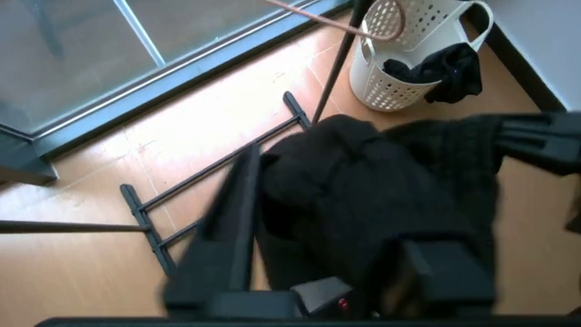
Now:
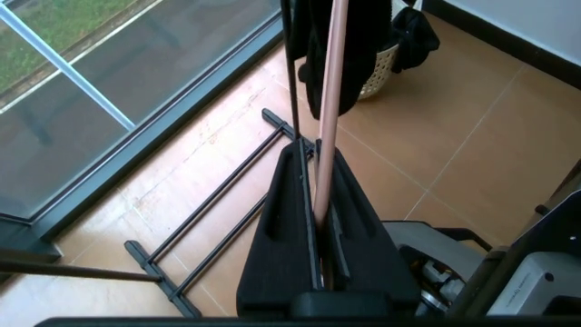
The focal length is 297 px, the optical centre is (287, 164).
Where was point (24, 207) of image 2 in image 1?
[28, 122]
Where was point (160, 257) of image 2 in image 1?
[151, 208]
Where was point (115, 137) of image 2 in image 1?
[132, 76]
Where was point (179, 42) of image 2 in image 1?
out of view
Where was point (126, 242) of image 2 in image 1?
[122, 185]
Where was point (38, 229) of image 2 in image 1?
[39, 147]
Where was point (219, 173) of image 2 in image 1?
[226, 144]
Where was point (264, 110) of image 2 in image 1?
[287, 93]
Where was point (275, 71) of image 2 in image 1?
[309, 52]
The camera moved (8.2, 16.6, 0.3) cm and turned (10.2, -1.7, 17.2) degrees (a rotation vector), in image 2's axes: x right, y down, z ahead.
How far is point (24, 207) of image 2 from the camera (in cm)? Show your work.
Same point in image 1: (28, 122)
Lens distortion: small
Corrected for the turn = (28, 122) rotated by (-10.2, 1.7, -17.2) degrees = (47, 251)
Parallax in y = 251 − 207 = 44 px
Pixels from centre = 251 − 164 = 87 px
Depth = (focal length × move down − pixels from centre × move ahead) / parallax = (297 × 16.6 − 87 × 0.3) / 44 = (4930.2 − 26.1) / 44 = 4904.1 / 44 = 111.5 cm
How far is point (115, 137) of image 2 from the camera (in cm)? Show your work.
Same point in image 1: (132, 76)
Lens distortion: small
Corrected for the turn = (132, 76) rotated by (-10.2, 1.7, -17.2) degrees = (136, 177)
Parallax in y = 177 − 137 = 40 px
Pixels from centre = 177 − 164 = 13 px
Depth = (focal length × move down − pixels from centre × move ahead) / parallax = (297 × 16.6 − 13 × 0.3) / 40 = (4930.2 − 3.9) / 40 = 4926.3 / 40 = 123.2 cm
